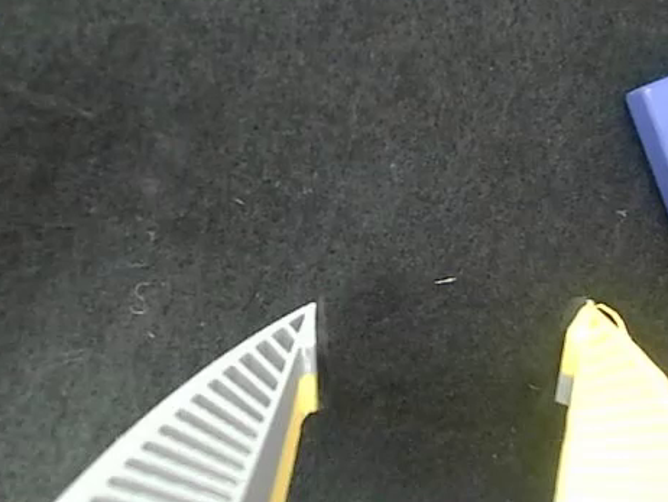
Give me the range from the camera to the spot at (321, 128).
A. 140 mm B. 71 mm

A.

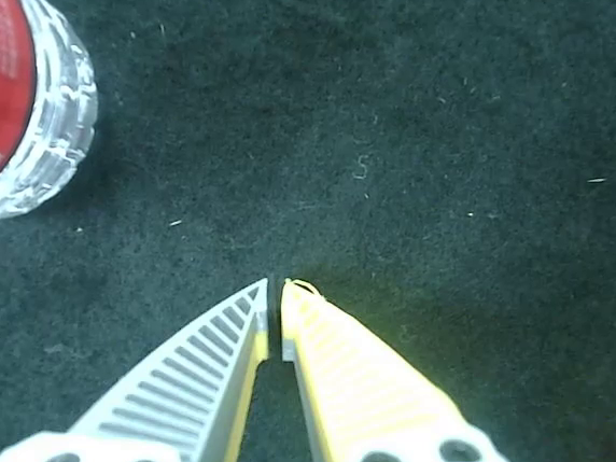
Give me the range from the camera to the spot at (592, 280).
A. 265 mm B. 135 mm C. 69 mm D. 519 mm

B.

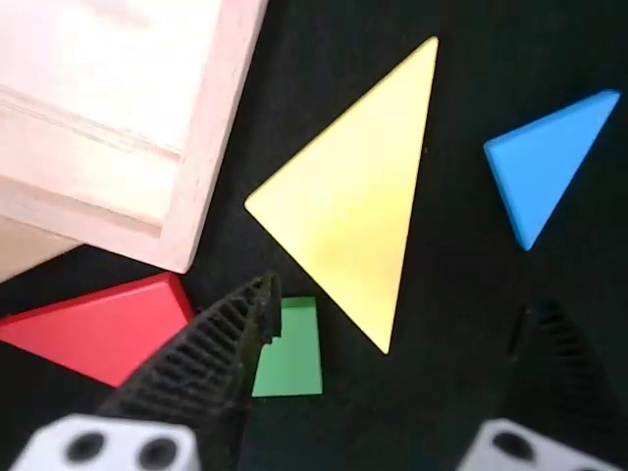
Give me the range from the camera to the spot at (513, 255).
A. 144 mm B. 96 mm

A.

